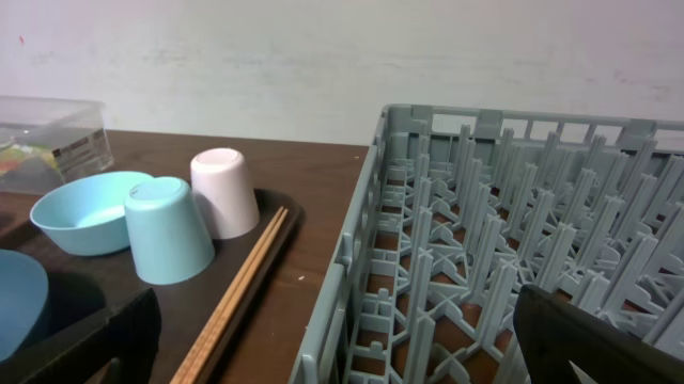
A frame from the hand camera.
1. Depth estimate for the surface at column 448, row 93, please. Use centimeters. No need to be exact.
55 cm
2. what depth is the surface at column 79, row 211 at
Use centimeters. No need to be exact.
41 cm
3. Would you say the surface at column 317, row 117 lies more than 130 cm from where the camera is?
Nope
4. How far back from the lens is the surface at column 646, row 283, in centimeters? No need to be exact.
31 cm
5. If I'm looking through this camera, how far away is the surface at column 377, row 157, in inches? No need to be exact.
15 in
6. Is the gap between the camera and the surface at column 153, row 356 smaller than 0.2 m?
Yep
